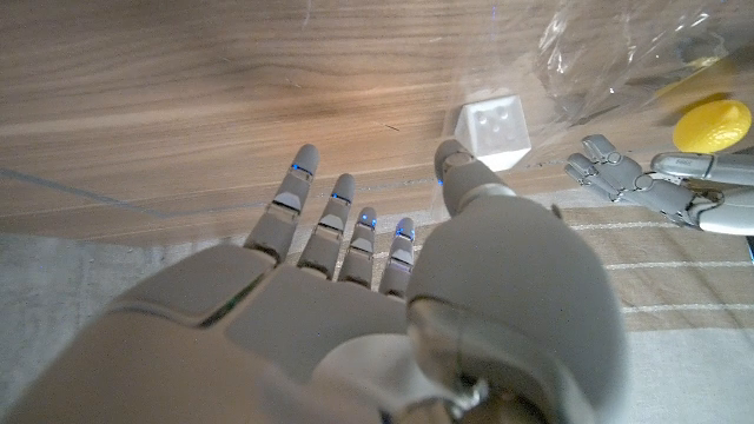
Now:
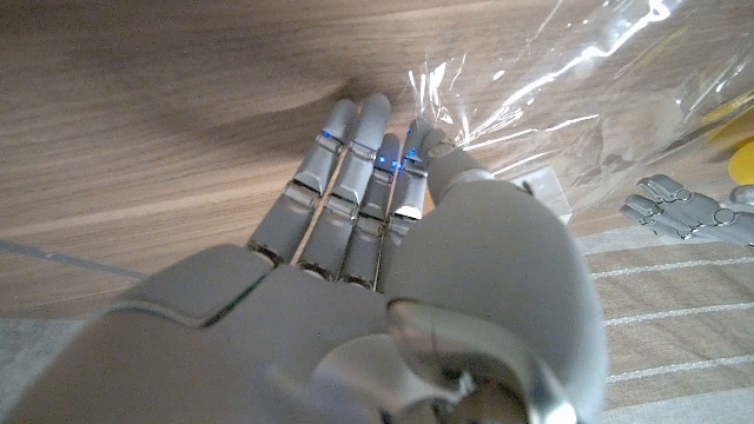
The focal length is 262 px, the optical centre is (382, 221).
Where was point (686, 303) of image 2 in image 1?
[626, 259]
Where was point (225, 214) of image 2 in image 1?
[159, 139]
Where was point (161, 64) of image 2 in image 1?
out of view
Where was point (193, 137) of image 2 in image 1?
[90, 49]
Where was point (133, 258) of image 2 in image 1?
[75, 177]
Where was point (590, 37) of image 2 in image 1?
out of view
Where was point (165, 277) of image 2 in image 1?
on the gripper
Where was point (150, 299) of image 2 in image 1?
on the gripper
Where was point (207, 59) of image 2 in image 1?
out of view
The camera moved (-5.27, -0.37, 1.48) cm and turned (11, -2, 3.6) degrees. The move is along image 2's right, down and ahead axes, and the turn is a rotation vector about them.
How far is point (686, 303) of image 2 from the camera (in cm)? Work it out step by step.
Match in image 1: (626, 259)
Lens distortion: small
With the camera's turn undone = (626, 259) rotated by (-11, 2, -3.6) degrees = (659, 297)
Parallax in x = 659 - 686 = -27 px
Pixels from centre = 659 - 382 = 277 px
Depth = (focal length * move right - pixels from centre * move ahead) / parallax = (262 * (-5.27) - 277 * 1.48) / (-27) = (-1380.74 - 409.96) / (-27) = -1790.7 / (-27) = 66.3 cm
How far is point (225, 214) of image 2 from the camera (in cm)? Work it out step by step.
Match in image 1: (159, 139)
Lens distortion: small
With the camera's turn undone = (159, 139) rotated by (-11, 2, -3.6) degrees = (179, 206)
Parallax in x = 179 - 225 = -46 px
Pixels from centre = 179 - 382 = -203 px
Depth = (focal length * move right - pixels from centre * move ahead) / parallax = (262 * (-5.27) - (-203) * 1.48) / (-46) = (-1380.74 - (-300.44)) / (-46) = -1080.3 / (-46) = 23.5 cm
